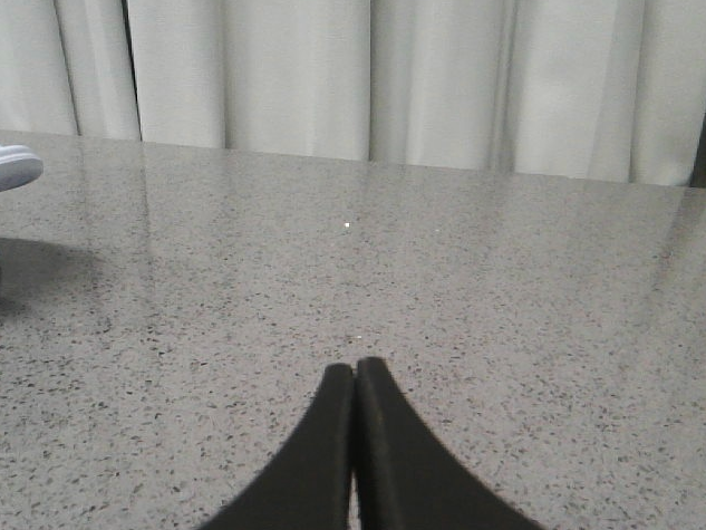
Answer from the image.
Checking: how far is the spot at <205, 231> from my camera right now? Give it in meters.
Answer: 0.408 meters.
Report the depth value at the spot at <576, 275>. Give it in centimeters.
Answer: 37.8 centimeters.
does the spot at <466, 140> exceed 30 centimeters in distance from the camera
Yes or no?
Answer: Yes.
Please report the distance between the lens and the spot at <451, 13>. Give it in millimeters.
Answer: 551 millimeters.
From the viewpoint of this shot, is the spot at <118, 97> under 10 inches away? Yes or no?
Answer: No.
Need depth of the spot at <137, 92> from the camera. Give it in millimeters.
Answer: 609 millimeters.
